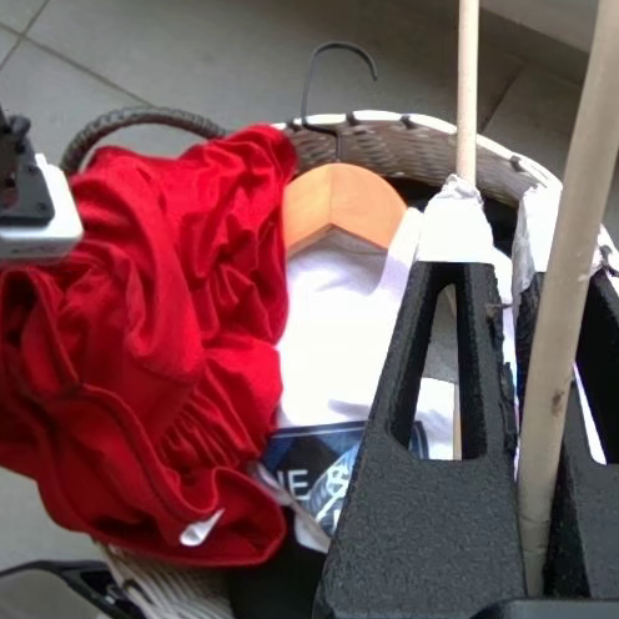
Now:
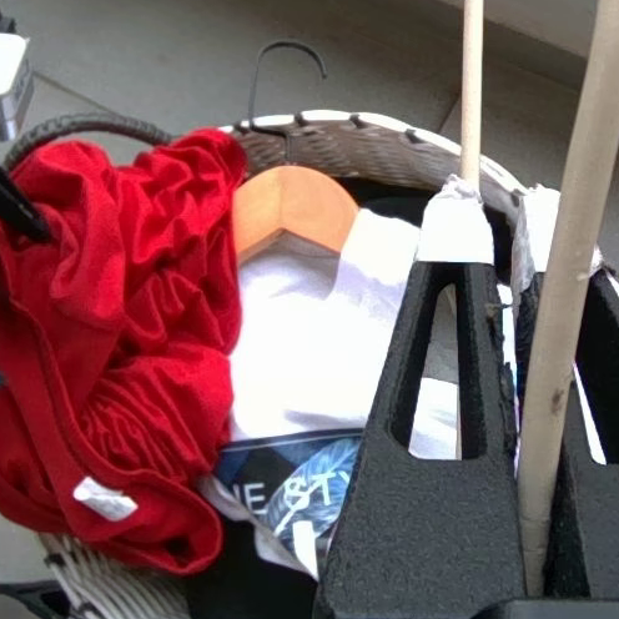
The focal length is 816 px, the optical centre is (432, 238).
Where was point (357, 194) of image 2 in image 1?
[405, 192]
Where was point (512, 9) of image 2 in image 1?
[561, 21]
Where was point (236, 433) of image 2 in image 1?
[283, 421]
